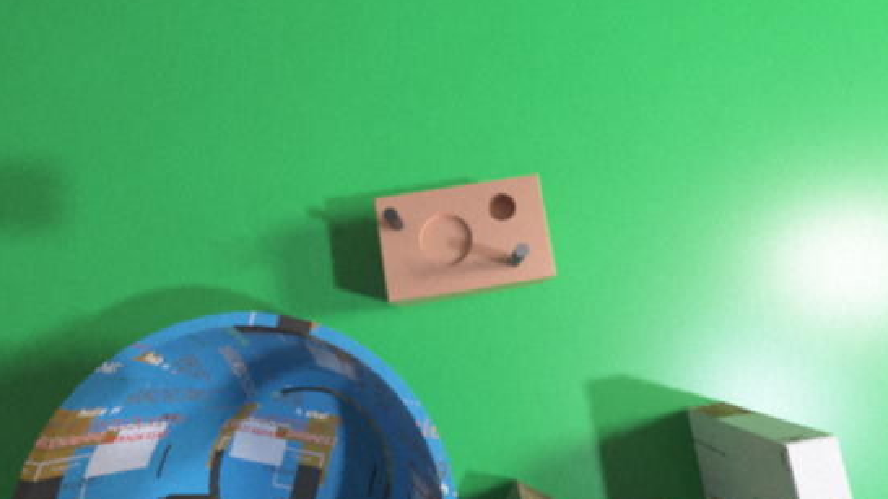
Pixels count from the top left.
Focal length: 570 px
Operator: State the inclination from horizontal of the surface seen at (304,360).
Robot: 67 deg
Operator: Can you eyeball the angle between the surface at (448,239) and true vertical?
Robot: 90 deg
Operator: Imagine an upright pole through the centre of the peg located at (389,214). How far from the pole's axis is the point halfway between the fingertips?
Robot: 8 centimetres
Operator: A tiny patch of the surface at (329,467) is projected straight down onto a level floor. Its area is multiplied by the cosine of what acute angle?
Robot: 0 deg
